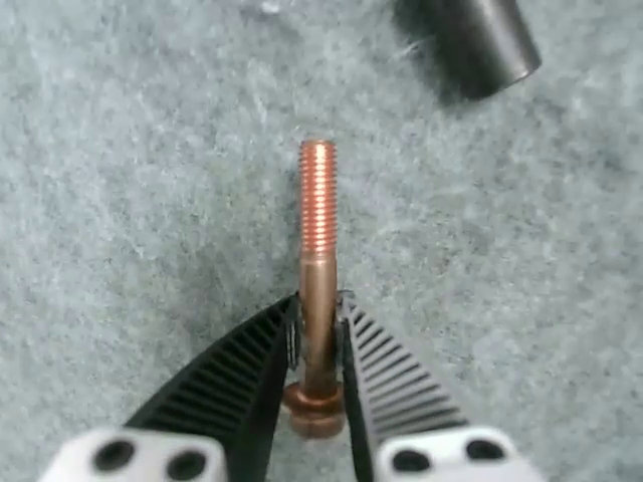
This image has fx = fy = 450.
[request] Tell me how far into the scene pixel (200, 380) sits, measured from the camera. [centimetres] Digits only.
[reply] 9.5
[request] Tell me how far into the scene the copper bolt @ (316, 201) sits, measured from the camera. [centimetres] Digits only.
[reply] 12.0
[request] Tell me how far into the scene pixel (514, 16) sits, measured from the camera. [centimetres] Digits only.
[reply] 11.2
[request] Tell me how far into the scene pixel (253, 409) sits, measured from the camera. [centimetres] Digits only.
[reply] 8.9
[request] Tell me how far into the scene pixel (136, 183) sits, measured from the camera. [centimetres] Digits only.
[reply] 16.4
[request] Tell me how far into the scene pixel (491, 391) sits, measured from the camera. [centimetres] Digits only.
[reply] 15.2
